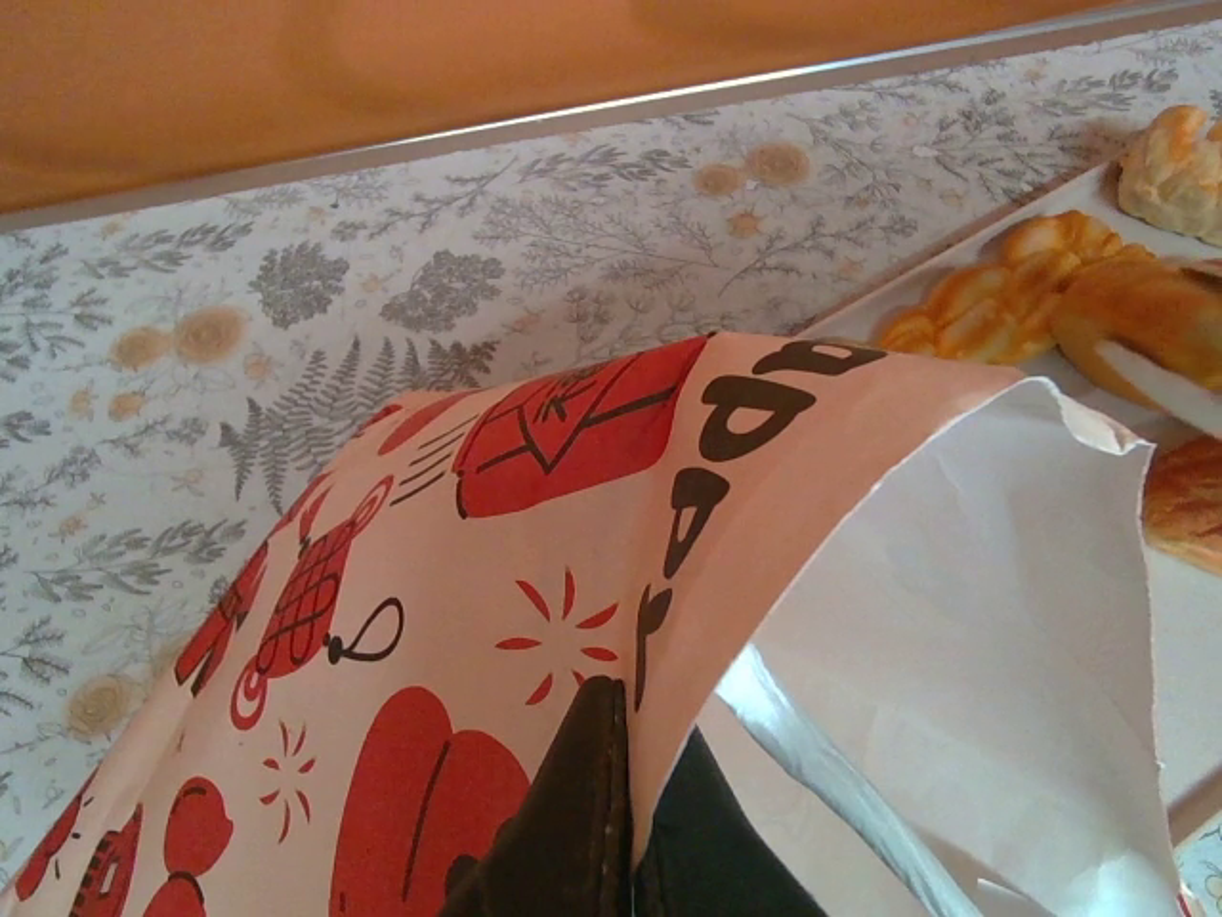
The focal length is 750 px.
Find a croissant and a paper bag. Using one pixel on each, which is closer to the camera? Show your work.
Croissant: pixel (1173, 163), depth ≈ 39.7 cm
Paper bag: pixel (510, 545), depth ≈ 14.1 cm
Compare the depths: 14.1 < 39.7
Closer: paper bag
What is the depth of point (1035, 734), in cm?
16.2
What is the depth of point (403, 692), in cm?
14.0
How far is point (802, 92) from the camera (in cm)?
49.4
